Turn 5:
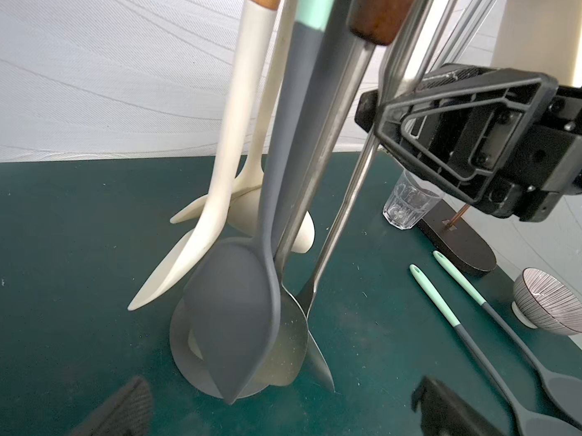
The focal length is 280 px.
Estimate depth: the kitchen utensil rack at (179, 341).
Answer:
29.2 centimetres.
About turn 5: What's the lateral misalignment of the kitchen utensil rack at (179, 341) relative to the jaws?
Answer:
Left: 11.1 centimetres.
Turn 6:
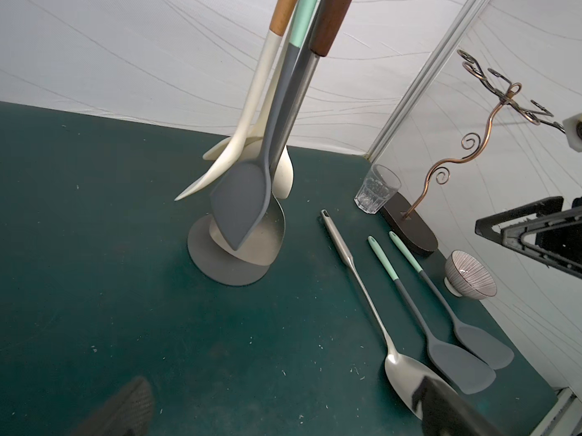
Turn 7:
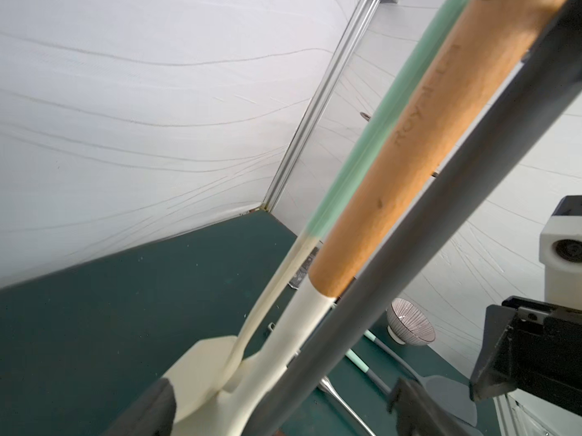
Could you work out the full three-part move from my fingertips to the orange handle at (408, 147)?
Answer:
Right: 3.9 centimetres, up: 7.2 centimetres, forward: 2.8 centimetres.
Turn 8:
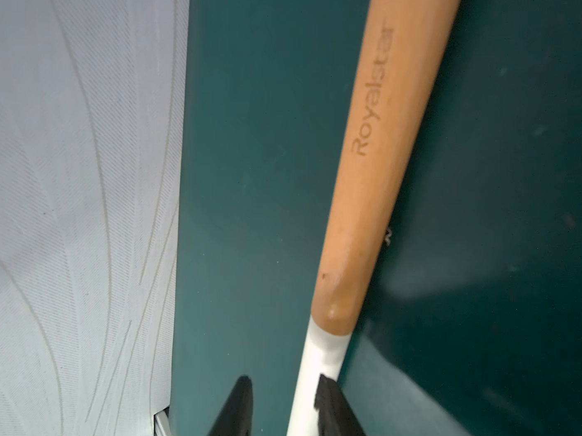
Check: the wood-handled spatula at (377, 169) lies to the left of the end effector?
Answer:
No.
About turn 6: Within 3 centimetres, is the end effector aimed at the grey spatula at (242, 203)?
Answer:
No.
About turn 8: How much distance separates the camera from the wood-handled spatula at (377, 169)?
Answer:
7.8 centimetres.
